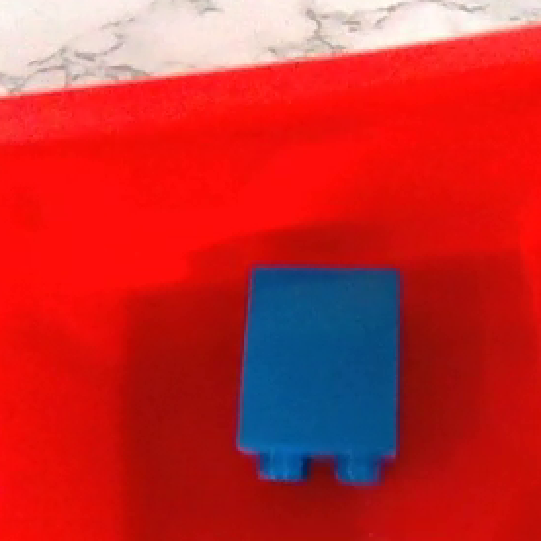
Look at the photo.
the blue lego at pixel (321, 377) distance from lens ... 15.4 centimeters
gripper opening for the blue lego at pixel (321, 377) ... 3.1 centimeters
